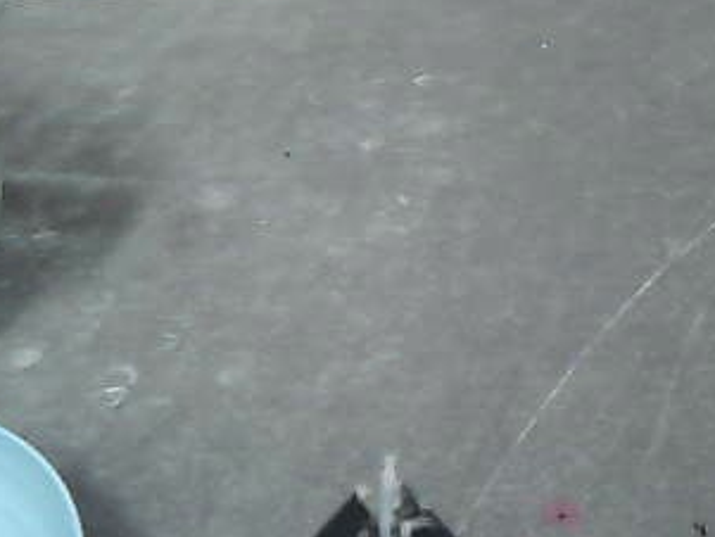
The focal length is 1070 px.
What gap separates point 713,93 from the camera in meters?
0.526

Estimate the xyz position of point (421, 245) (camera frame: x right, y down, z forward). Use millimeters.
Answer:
(26, -9, 427)

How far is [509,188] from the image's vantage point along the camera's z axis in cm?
46.1

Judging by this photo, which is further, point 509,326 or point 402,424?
point 509,326

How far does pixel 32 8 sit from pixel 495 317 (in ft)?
1.664

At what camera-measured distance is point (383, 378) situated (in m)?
0.354

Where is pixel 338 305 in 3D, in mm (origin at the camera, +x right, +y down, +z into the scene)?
(-7, 14, 395)

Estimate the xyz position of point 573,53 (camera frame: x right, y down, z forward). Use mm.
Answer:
(119, -118, 591)

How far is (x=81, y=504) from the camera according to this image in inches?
12.46

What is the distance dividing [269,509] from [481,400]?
7.8cm

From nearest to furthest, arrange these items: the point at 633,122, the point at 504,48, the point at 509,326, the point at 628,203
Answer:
the point at 509,326, the point at 628,203, the point at 633,122, the point at 504,48

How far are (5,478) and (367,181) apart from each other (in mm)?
227

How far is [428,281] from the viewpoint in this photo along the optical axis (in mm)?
404

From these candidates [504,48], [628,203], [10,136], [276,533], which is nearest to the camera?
[276,533]

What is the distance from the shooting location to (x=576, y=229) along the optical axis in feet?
1.398

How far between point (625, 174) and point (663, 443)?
177 mm

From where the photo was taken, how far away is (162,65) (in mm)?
636

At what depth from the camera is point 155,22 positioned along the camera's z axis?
705 millimetres

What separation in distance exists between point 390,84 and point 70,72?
7.71 inches

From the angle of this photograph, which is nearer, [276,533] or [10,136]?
[276,533]

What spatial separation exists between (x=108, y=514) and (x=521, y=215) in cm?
21.2

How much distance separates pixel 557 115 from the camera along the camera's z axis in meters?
0.523

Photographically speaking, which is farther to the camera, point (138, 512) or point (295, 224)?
point (295, 224)
